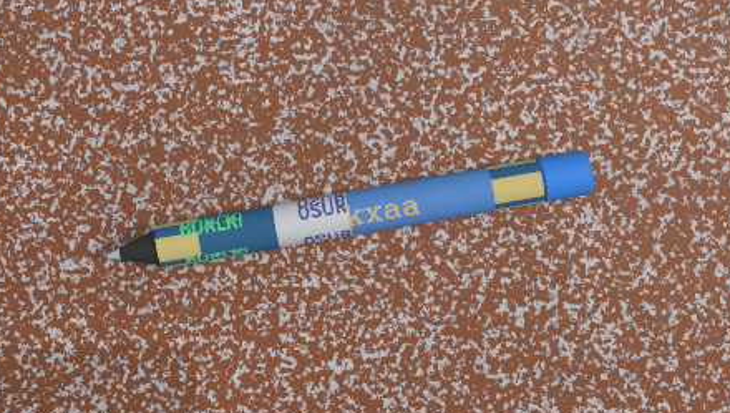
Q1. Depth reading at the surface at (400, 400) (inches)?
A1. 13.4

Q2. Estimate the camera's range to the marker at (364, 211). Report lengths in inches.
A2. 12.7

Q3. The surface at (437, 292): more than 28 in from the lens or not?
A3. Nope.

Q4. Report the depth value at the surface at (311, 176). Report lengths in inches.
A4. 13.2

Q5. How far away from the viewer does the surface at (722, 223) sit (inches)?
A5. 13.4

